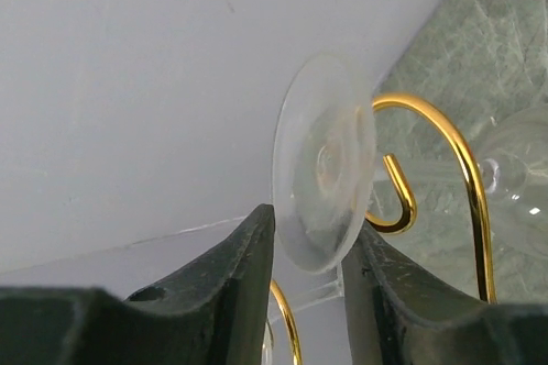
The horizontal offset in the image from the tool tip to the gold hook at [406, 101] is 0.028 m to the right.
The axial distance from the jaws to the gold hook at [406, 101] is 0.018 m.
